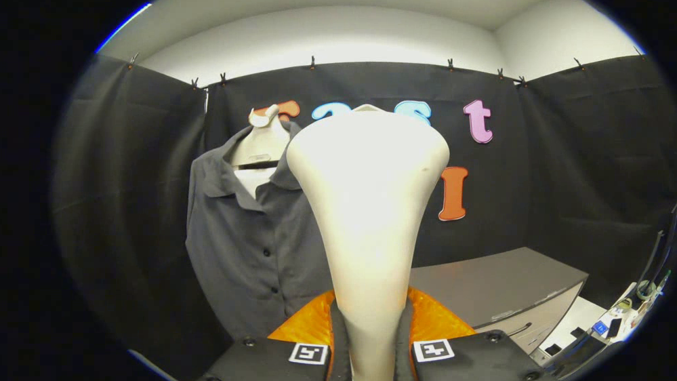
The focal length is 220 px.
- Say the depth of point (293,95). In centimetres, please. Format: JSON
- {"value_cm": 104.5}
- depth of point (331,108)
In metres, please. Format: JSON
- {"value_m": 1.036}
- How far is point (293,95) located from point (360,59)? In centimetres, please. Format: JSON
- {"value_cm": 48.9}
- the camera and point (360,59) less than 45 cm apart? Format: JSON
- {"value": false}
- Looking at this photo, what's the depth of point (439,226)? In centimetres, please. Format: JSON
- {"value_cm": 106.2}
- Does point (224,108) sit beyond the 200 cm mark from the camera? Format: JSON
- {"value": false}
